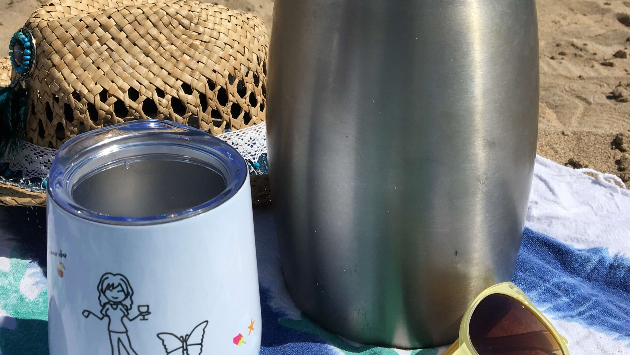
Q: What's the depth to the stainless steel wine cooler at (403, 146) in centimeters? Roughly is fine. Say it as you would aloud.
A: forty centimetres
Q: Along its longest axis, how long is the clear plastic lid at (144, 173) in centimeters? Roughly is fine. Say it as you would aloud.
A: eight centimetres
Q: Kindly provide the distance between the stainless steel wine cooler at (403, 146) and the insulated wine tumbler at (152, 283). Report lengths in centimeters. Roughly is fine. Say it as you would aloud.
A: twelve centimetres
